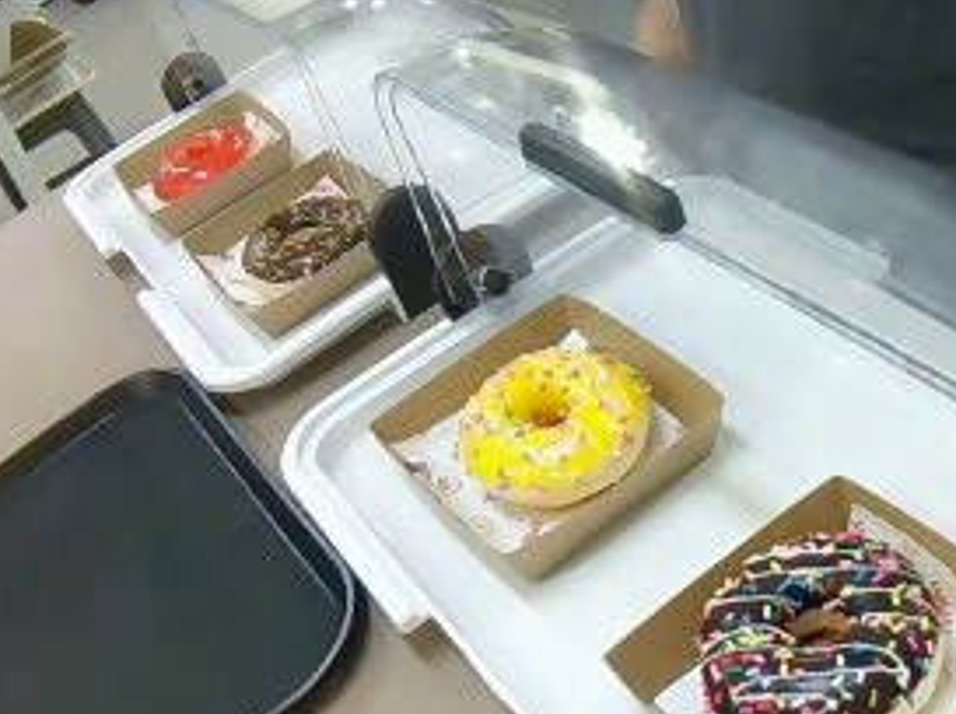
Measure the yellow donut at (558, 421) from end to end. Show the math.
Real span ≈ 9.1 cm
Edges: (463, 428), (649, 428)
Span in pixels = 649 - 463 = 186 px
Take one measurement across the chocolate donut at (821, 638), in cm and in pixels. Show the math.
Real span ≈ 8.8 cm
Edges: (702, 642), (940, 642)
Span in pixels = 940 - 702 = 238 px
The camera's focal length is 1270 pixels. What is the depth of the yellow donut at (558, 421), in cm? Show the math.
Distance = focal length × real span / span in pixels = 1270 × 9.1 / 186 = 62.1 cm
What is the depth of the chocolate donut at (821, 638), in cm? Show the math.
Distance = focal length × real span / span in pixels = 1270 × 8.8 / 238 = 47.0 cm
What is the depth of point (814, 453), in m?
0.575
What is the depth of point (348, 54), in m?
0.615
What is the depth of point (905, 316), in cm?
34.1
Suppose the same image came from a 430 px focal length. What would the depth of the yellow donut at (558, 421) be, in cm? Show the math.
Distance = focal length × real span / span in pixels = 430 × 9.1 / 186 = 21.0 cm
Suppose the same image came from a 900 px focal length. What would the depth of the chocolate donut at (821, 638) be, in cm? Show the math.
Distance = focal length × real span / span in pixels = 900 × 8.8 / 238 = 33.3 cm
